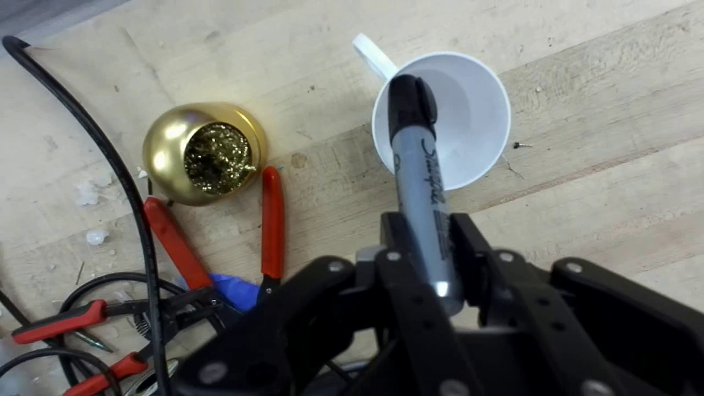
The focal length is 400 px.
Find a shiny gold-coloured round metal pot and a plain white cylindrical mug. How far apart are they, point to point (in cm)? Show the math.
Shiny gold-coloured round metal pot: at (187, 119), depth ≈ 24.3 cm
Plain white cylindrical mug: at (463, 155), depth ≈ 23.3 cm
Offset in the image plane ≈ 16.5 cm
Depth offset = 24.3 − 23.3 = 1.0 cm
Total distance = √(offset in the image plane² + depth offset²) = √(16.5² + 1.0²) = 16.5 cm
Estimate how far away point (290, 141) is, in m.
0.302
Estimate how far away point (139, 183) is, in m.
0.314
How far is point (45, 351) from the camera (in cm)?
31.5
